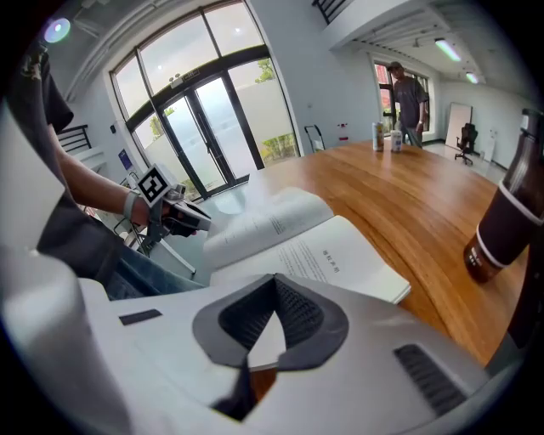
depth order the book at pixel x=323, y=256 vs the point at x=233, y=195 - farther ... the point at x=233, y=195
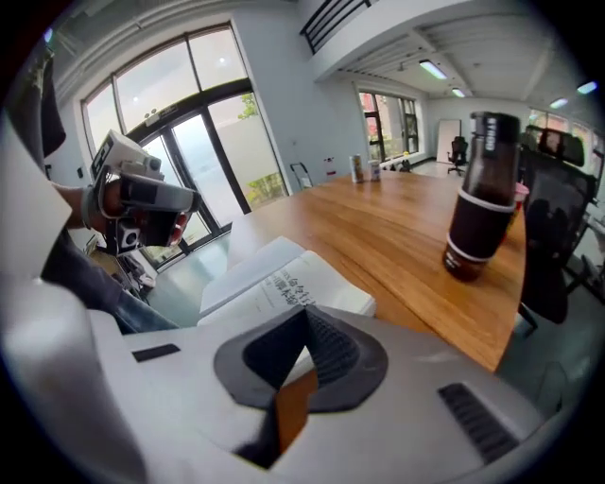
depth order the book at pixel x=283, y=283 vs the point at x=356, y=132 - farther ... the point at x=356, y=132
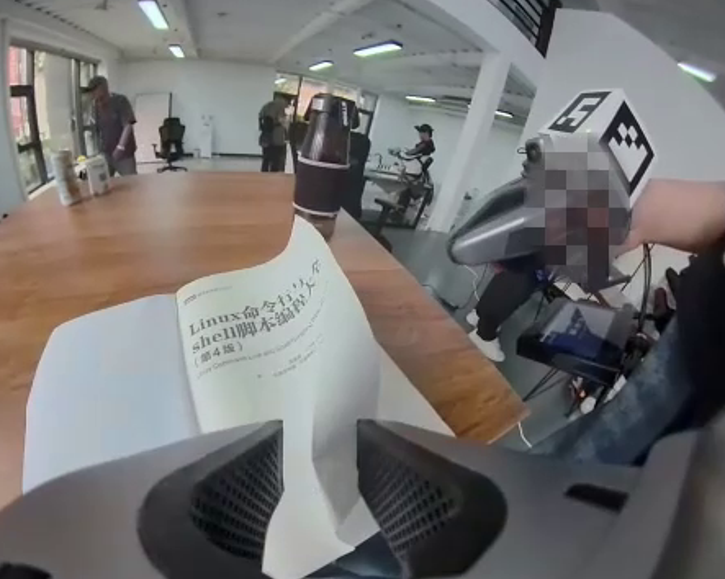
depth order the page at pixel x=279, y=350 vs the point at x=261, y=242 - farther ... the point at x=261, y=242
